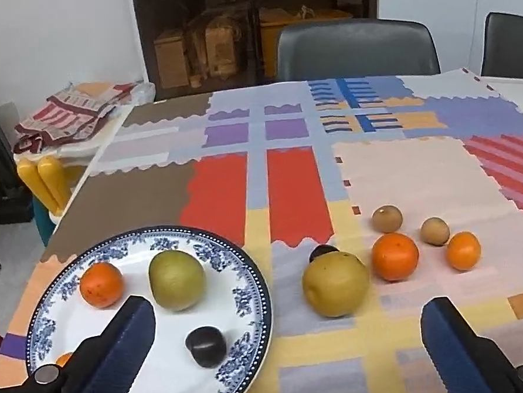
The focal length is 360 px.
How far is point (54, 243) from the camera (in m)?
0.346
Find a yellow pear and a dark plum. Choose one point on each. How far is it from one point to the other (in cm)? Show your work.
Yellow pear: pixel (335, 285), depth ≈ 24.4 cm
Dark plum: pixel (204, 346), depth ≈ 22.5 cm
Offset across the image ≈ 9.8 cm
Depth offset = 24.4 - 22.5 = 1.9 cm
Total distance = √(offset across the image² + depth offset²) = √(9.8² + 1.9²) = 10.0 cm
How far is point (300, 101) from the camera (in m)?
0.592
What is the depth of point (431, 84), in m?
0.650
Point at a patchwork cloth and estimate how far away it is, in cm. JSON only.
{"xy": [410, 166], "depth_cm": 42.4}
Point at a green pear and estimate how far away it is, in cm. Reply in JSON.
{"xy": [177, 279], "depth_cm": 25.3}
